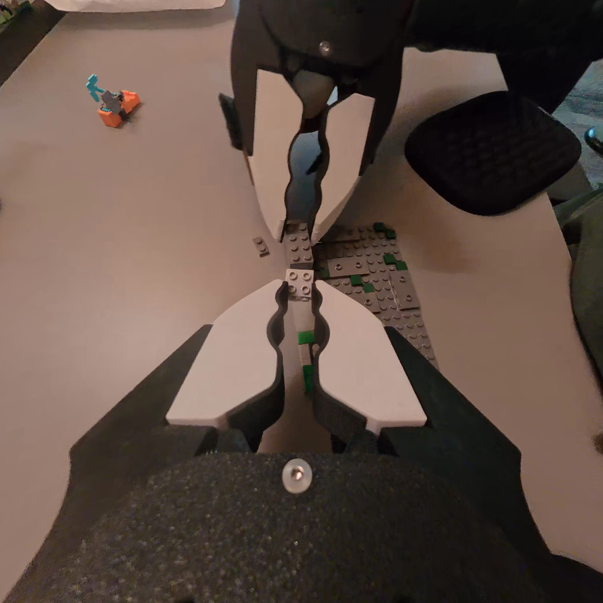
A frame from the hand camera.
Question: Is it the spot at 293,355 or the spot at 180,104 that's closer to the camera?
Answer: spot at 293,355

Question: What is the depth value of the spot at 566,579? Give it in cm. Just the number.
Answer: 12.9

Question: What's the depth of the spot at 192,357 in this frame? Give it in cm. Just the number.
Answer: 7.9

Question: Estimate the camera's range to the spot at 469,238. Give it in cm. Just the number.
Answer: 22.8

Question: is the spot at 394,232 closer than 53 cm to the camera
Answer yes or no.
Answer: Yes.

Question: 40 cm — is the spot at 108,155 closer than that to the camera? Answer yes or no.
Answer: Yes.

